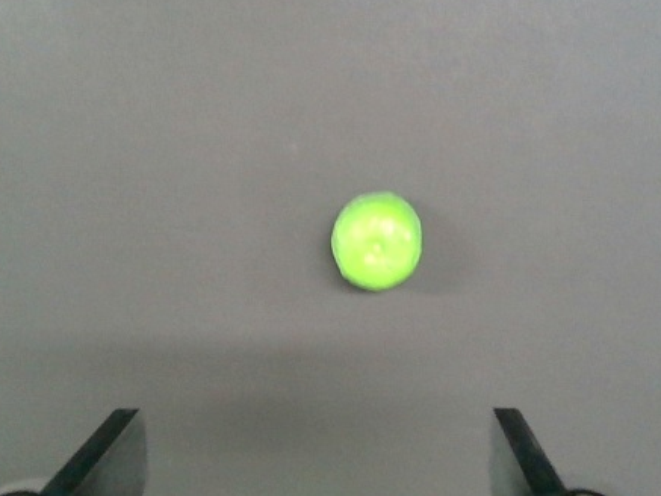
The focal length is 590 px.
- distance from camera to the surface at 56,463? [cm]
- 56.4 cm.
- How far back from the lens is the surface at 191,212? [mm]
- 510 mm.
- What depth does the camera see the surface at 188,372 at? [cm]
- 53.7 cm.
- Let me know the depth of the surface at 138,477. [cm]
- 15.3 cm.
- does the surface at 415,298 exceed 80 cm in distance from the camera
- No.
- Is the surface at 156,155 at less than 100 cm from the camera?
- Yes.
